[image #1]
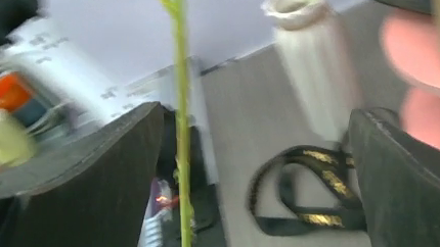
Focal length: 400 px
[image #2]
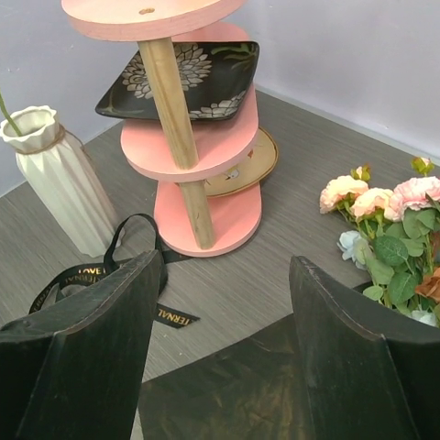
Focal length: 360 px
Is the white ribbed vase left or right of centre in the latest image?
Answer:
left
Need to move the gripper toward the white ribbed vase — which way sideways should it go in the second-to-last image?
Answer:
right
